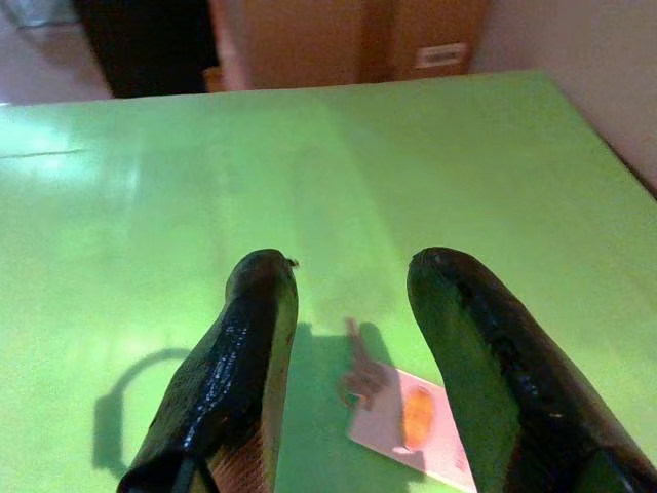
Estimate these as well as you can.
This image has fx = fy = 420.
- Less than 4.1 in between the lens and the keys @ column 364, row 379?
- no
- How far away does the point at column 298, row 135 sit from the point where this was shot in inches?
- Depth: 14.6 in.
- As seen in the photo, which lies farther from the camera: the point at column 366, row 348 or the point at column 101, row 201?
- The point at column 101, row 201, I'd say.
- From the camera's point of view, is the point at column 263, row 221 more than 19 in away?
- no
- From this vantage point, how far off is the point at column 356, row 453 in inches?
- 8.5 in, roughly.
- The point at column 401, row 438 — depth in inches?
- 8.7 in or so.
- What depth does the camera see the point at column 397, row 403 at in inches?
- It's roughly 9.1 in from the lens.
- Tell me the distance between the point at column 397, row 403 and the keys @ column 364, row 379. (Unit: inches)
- Straight line: 0.9 in.
